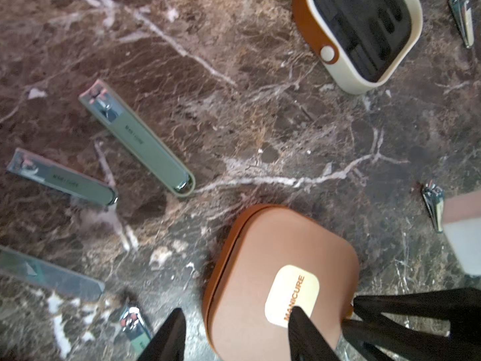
When the gripper slides sideways to push the slim green metal clipper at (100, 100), which side of the gripper trails, left or right, from the camera's view?
Answer:
Right.
Does dragging the slim green metal clipper leftward take it away from the middle of the image?
Answer:
Yes.
